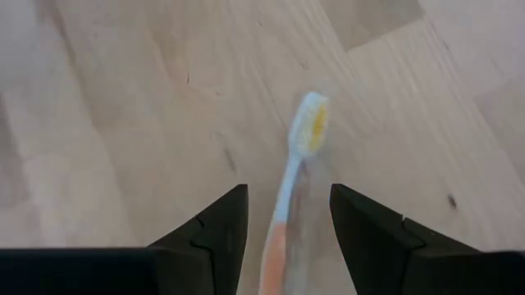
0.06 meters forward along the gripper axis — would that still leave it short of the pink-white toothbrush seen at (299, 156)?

No

